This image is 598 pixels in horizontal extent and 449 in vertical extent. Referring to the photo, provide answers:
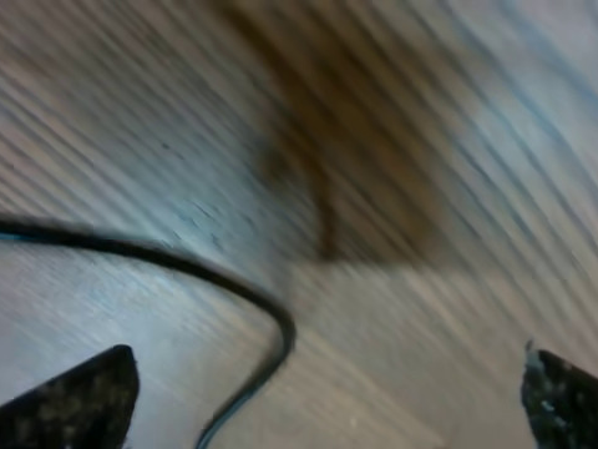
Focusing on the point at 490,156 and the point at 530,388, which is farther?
the point at 490,156

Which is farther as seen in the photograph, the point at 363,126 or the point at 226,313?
the point at 226,313

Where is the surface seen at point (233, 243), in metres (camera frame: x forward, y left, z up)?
(0.137, 0.021, -0.006)

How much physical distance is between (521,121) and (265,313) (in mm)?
105

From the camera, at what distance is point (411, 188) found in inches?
4.72

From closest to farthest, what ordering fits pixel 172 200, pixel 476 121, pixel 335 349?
pixel 476 121 → pixel 172 200 → pixel 335 349

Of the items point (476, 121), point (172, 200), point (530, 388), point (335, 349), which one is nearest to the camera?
point (530, 388)

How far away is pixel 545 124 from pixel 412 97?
1.48 inches

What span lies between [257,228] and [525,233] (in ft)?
0.281

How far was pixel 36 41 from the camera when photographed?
0.115 meters

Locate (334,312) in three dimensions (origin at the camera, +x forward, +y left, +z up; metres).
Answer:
(0.146, -0.013, -0.032)

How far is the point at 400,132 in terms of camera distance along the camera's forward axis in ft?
0.370

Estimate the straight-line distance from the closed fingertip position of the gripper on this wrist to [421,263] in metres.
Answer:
0.054

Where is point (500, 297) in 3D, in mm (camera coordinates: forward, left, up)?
(134, -70, -25)

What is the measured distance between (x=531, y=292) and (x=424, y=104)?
0.249 ft

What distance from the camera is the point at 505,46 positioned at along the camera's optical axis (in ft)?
0.324

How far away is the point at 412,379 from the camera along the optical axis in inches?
6.18

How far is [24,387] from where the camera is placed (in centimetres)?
18.5

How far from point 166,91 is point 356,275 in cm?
8.1

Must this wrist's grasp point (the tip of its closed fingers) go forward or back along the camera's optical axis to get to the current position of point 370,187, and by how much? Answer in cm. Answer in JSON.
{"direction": "forward", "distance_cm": 2.7}

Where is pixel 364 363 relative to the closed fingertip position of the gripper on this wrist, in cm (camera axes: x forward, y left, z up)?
(6.1, -1.8, -2.0)

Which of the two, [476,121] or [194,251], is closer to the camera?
[476,121]

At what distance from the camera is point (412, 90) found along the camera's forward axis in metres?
0.107

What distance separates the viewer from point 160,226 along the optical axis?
13.7cm

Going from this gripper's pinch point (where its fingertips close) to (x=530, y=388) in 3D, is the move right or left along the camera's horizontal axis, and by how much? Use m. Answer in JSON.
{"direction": "right", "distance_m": 0.045}

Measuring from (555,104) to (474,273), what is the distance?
2.26 inches

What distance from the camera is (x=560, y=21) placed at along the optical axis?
0.310ft
